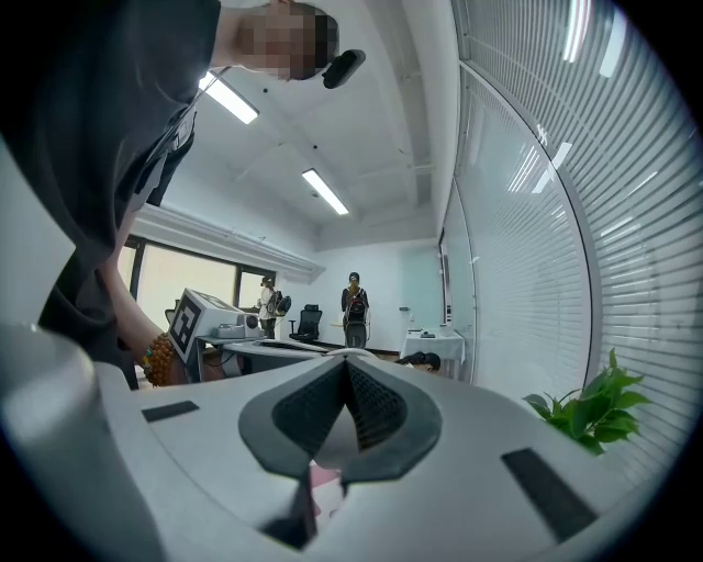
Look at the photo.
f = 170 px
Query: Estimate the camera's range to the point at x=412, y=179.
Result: 2.58 m
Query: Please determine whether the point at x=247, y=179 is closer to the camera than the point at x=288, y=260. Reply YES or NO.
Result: YES
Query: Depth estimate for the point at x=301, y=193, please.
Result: 3.09 m
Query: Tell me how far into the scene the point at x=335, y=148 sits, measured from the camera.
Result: 2.13 m
